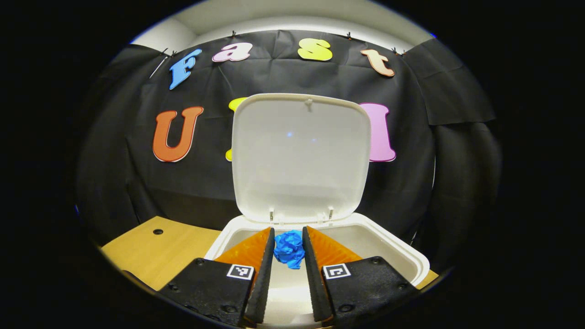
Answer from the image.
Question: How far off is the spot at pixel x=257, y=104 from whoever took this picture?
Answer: About 17.6 cm from the camera.

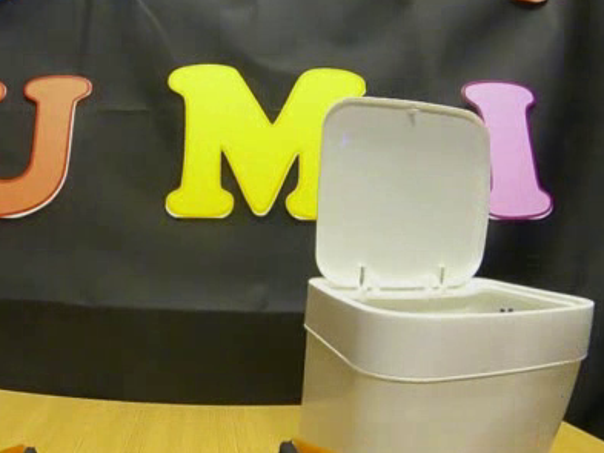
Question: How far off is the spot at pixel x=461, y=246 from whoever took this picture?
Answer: About 52.6 cm from the camera.

